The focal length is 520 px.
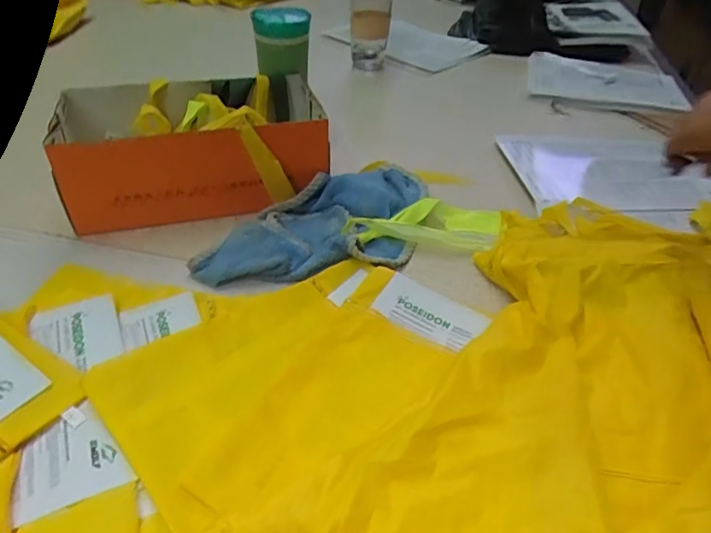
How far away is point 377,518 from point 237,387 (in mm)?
153

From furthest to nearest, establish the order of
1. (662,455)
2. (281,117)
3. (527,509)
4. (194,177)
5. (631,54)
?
(631,54) → (281,117) → (194,177) → (662,455) → (527,509)

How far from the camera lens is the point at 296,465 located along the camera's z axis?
0.37 m

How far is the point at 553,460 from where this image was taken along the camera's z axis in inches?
13.87

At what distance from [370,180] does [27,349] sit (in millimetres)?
401

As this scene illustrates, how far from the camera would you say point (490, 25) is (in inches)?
43.92

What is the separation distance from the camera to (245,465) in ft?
1.19

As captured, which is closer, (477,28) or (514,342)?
(514,342)

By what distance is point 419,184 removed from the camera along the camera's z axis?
69.7 centimetres

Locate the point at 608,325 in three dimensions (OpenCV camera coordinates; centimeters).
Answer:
(24.7, 5.8, 50.9)

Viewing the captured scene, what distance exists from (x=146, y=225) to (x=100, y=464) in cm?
32.8

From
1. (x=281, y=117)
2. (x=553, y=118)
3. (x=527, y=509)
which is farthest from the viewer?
(x=553, y=118)

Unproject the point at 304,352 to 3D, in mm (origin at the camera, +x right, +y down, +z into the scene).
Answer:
(-45, 76, 461)

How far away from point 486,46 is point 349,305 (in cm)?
94.2

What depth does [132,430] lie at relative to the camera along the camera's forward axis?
365 mm

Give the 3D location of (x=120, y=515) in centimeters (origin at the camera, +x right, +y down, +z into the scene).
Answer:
(-14.6, 15.5, 32.3)

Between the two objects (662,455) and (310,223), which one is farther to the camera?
(310,223)

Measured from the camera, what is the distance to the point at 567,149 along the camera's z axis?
84.9 cm

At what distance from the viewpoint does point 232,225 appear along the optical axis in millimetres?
604

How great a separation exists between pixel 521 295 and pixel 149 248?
1.321 feet

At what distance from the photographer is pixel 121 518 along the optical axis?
322mm

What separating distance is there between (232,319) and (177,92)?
33.7 cm

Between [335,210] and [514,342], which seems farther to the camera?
[335,210]
